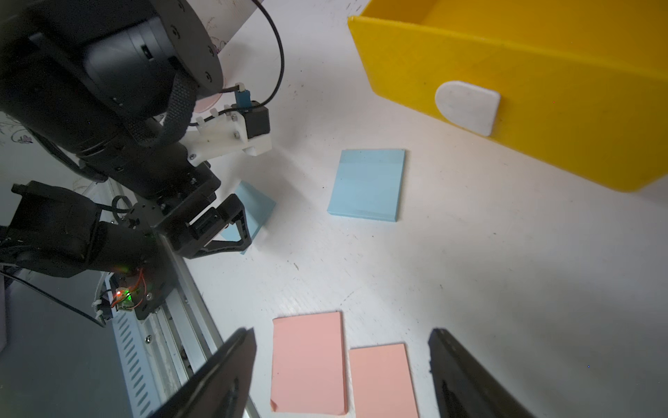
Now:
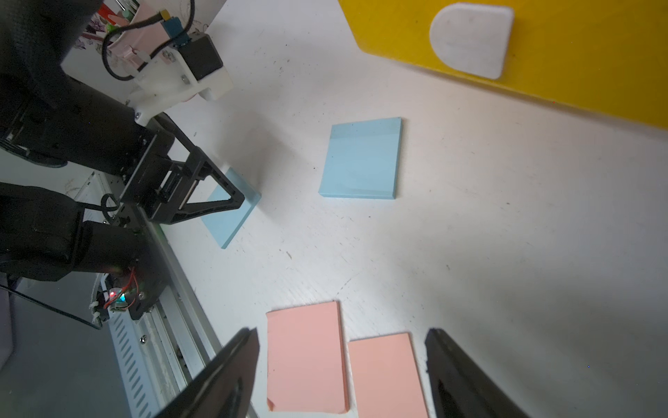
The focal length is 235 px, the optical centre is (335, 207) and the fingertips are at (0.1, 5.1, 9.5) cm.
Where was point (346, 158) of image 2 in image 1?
[354, 181]
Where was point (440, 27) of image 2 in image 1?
[444, 94]
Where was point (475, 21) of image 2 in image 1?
[471, 95]
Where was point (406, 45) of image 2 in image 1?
[414, 97]
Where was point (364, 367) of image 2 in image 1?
[363, 373]
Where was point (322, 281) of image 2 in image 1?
[327, 292]
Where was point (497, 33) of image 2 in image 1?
[488, 106]
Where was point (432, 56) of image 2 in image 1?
[435, 110]
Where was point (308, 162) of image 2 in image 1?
[317, 182]
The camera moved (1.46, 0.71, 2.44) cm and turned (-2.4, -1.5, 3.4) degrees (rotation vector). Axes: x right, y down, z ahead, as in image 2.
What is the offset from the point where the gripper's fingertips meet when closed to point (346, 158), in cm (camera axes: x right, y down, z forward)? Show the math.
Match in image 1: (354, 181)
Lens distortion: small
Corrected for the turn = (354, 181) rotated by (2.4, 1.5, -3.4) degrees = (358, 170)
Disparity in x = 358 - 346 = 12 px
Pixels from centre = 358 - 335 = 23 px
Depth = (focal length * move right - pixels from centre * move ahead) / disparity = (235 * 1.46 - 23 * 2.44) / 12 = (343.1 - 56.12) / 12 = 286.98 / 12 = 23.9 cm
Right of the camera ≈ 1.2 cm
Down from the camera ≈ -4.7 cm
From the fingertips = (right, down, depth) - fingertips = (1.2, -4.7, 23.9) - (0.1, 5.1, 9.5) = (1.1, -9.8, 14.4) cm
Between the fingers? no
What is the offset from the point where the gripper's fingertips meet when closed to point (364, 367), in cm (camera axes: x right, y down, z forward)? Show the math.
Match in image 1: (363, 373)
Lens distortion: small, but non-square pixels can throw off triangulation
Estimated depth ≈ 18.7 cm
Right of the camera ≈ 2.3 cm
Down from the camera ≈ 11.9 cm
From the fingertips = (right, down, depth) - fingertips = (2.3, 11.9, 18.7) - (0.1, 5.1, 9.5) = (2.2, 6.8, 9.2) cm
Between the fingers? no
